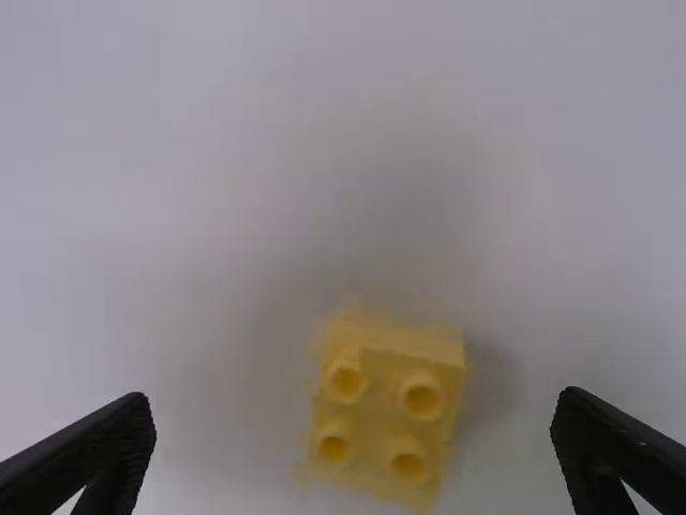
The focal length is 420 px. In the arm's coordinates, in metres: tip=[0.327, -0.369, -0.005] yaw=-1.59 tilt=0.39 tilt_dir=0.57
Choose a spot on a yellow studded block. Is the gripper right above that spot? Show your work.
Yellow studded block: at (377, 424)
Going straight down, the gripper lands at: (354, 413)
Error right in the picture ≈ 0.005 m
Error up in the picture ≈ -0.002 m
Picture right, in the arm's axes = (cos(yaw), sin(yaw)) = (cos(-1.59), sin(-1.59)) = (-0.019, -1.000)
Picture up, in the arm's axes = (-sin(yaw), cos(yaw)) = (1.000, -0.019)
Move = error right × picture right + error up × picture up = 0.005 × (-0.019, -1.000) + (-0.002) × (1.000, -0.019) = (-0.002, -0.005) m
Target = tip + move = (0.327, -0.369) + (-0.002, -0.005) = (0.325, -0.374) m
Length of the move = √((-0.002)² + (-0.005)²) = 0.005 m
Lined up (within 0.02 m)? 0.005 < 0.02, so yes
